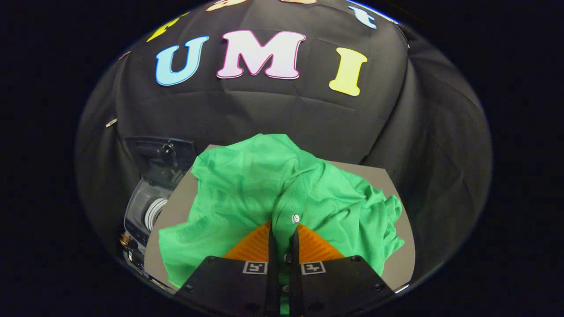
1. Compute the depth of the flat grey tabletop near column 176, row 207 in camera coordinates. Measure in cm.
15.3 centimeters
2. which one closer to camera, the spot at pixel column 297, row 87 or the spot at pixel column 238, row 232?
The spot at pixel column 238, row 232
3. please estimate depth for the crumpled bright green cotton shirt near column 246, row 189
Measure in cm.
16.9 centimeters
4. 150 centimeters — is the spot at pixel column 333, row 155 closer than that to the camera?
Yep
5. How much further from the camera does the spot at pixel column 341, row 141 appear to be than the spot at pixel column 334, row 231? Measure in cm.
64.4 centimeters
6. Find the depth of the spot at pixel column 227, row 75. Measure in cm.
47.8 centimeters
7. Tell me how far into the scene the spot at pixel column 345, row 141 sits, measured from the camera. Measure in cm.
76.4 centimeters
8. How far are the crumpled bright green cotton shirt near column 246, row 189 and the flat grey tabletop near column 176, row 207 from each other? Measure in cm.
11.5 centimeters
